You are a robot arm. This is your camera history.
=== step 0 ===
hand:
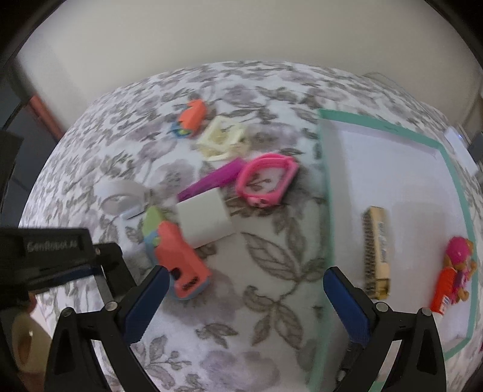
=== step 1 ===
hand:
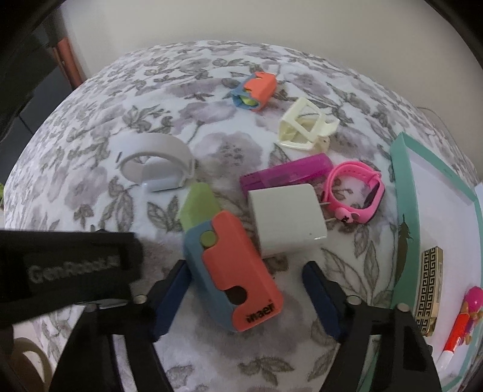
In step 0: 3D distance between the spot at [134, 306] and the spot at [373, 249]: 6.6 inches
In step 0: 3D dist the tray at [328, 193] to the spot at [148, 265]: 7.4 inches
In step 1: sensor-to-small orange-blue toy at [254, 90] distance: 6.8 inches
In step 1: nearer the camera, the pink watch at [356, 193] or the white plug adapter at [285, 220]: the white plug adapter
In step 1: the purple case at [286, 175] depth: 5.5 inches
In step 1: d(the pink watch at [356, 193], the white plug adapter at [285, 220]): 3.4 inches
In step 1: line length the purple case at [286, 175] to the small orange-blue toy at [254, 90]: 4.4 inches
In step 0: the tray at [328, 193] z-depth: 6.1 inches
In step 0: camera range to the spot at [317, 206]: 6.7 inches
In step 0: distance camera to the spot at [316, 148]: 7.9 inches
